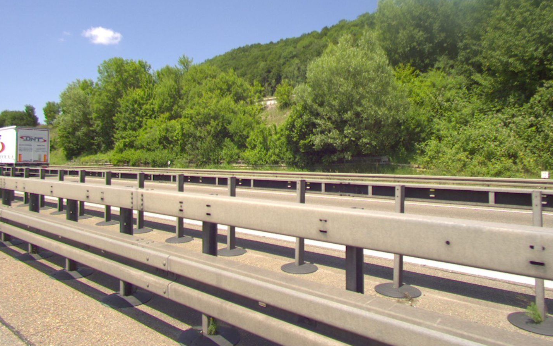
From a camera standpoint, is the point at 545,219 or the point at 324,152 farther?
the point at 324,152

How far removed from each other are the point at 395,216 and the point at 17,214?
1028 centimetres

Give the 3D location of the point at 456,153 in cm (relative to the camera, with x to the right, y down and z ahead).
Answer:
(1053, -115, 2289)

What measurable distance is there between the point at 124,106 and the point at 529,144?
1533 inches

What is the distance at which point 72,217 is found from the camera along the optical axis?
9.85 metres

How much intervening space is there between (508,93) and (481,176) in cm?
646

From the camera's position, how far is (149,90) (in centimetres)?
4555

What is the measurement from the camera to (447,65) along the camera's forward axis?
2978 centimetres

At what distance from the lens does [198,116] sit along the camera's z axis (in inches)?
1382

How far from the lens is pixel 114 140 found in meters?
49.7

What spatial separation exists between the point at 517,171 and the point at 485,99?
6.06m

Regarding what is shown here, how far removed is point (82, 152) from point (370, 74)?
44.8 metres

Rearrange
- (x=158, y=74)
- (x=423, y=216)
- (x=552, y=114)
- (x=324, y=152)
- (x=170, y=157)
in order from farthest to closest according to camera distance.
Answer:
(x=158, y=74), (x=170, y=157), (x=324, y=152), (x=552, y=114), (x=423, y=216)

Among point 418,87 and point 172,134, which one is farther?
point 172,134

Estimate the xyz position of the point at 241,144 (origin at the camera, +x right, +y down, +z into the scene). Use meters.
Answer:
(-2.96, -2.34, 32.54)

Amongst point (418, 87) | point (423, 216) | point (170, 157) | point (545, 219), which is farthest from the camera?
point (170, 157)

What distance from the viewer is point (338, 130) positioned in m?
25.6

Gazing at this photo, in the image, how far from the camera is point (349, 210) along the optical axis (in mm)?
11780

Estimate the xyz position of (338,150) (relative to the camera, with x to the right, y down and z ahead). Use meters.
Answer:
(4.07, -1.43, 25.44)

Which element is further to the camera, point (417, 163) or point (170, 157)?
point (170, 157)

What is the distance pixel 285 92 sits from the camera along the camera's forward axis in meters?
43.7

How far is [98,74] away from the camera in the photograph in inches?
1872

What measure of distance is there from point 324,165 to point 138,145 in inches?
910
